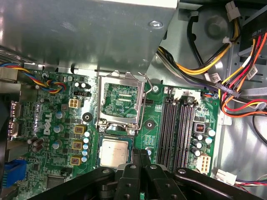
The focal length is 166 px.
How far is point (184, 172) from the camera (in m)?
0.105
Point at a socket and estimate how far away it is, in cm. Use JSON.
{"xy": [115, 153], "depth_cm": 19.3}
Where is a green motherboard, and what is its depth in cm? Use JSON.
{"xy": [63, 121], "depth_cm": 20.0}
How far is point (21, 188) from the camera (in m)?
0.200
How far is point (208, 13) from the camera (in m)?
0.208
